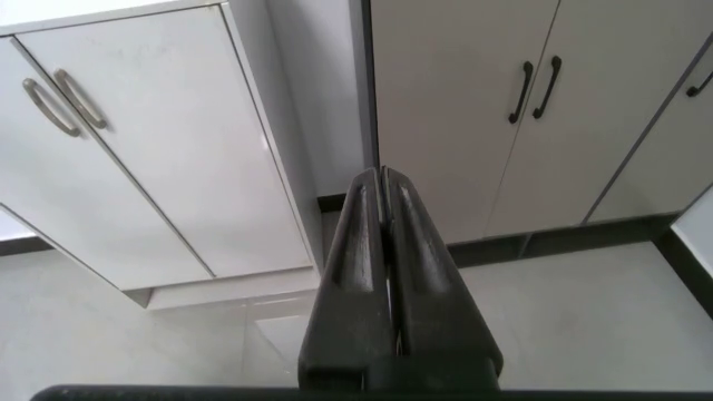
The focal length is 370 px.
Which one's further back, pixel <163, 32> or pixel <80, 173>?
Of pixel <163, 32> and pixel <80, 173>, the more remote from the camera is pixel <80, 173>.
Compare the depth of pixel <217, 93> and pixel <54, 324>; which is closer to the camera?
Looking at pixel <217, 93> and pixel <54, 324>, the camera sits closer to pixel <217, 93>.
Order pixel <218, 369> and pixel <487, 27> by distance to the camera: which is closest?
Of the two, pixel <218, 369> and pixel <487, 27>, the one nearest the camera is pixel <487, 27>.
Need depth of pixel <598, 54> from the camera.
Pixel <598, 54> appears at a camera distance of 70.3 centimetres.
